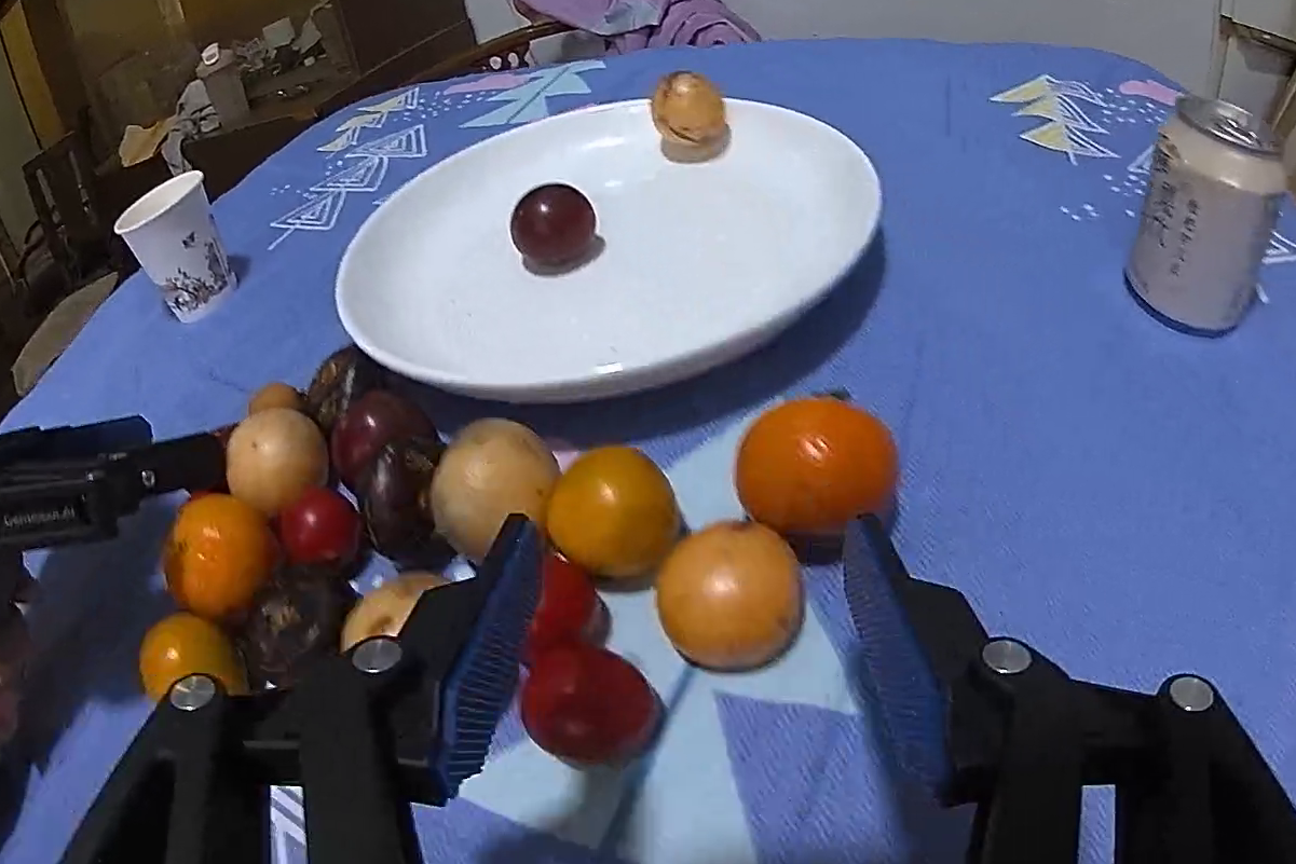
If this picture were rotated 90 degrees counterclockwise, which of the orange-yellow fruit at x=731, y=595 or the tan fruit at x=687, y=115 would be further left?

the tan fruit

If the orange-yellow fruit at x=731, y=595 were knocked directly away from the paper cup, would it slide toward the right or left edge of the picture?

right

Which side should I shove the paper cup from, right or left, so it slides out of the frame across the closer side edge?

right

Suppose the white oval plate at x=434, y=337 moved straight down the image without any sideways drift. Would it end up in the right half of the frame?

no

